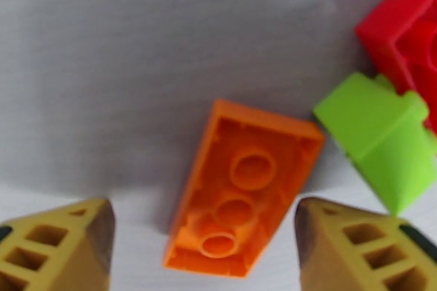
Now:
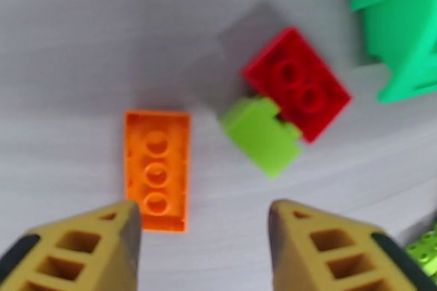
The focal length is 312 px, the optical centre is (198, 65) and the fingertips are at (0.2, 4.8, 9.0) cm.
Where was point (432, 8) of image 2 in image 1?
out of view
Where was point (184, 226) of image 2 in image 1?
[246, 273]
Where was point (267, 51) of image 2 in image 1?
[421, 10]
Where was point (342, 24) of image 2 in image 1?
out of view
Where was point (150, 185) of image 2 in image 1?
[219, 223]
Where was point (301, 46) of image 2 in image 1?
out of view
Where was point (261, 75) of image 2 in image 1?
[408, 49]
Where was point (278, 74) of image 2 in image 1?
[428, 49]
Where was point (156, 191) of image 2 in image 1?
[225, 230]
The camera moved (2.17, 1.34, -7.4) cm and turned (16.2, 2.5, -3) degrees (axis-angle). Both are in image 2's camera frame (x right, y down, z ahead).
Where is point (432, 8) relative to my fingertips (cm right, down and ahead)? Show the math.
Same point in image 1: out of view, so can't triangulate
Estimated depth: about 8.9 cm
Right of the camera: about 8.9 cm
Down from the camera: about -2.2 cm
Offset = (right, down, depth) - fingertips = (8.9, -2.2, 8.9) - (0.2, 4.8, 9.0) = (8.7, -7.0, -0.1) cm
Would the fingertips close on that exact spot? no
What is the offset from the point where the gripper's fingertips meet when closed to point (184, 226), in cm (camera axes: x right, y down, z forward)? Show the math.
Same point in image 1: (246, 273)
Lens distortion: too large to triangulate
Estimated depth: about 14.4 cm
Right of the camera: about -0.8 cm
Down from the camera: about 8.3 cm
Offset = (right, down, depth) - fingertips = (-0.8, 8.3, 14.4) - (0.2, 4.8, 9.0) = (-1.0, 3.5, 5.4) cm
Would the fingertips close on that exact spot? no
